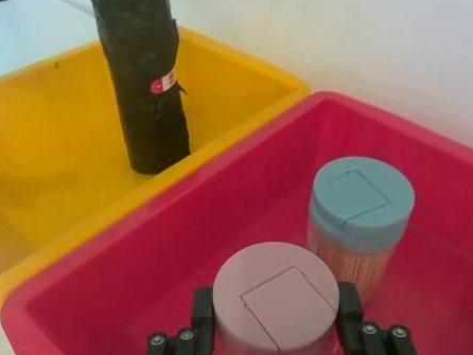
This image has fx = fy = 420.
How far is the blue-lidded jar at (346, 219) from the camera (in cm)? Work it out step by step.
Real size: about 4.5 cm
Opposite edges: (311, 202), (395, 244)
Apparent size = sqrt((395 - 311)^2 + (244 - 202)^2) = 94 px
Distance from the camera = focal length * real size / apparent size = 420 * 4.5 / 94 = 20.1 cm
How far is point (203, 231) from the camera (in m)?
0.248
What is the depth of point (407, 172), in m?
0.272
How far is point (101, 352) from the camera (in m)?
0.228
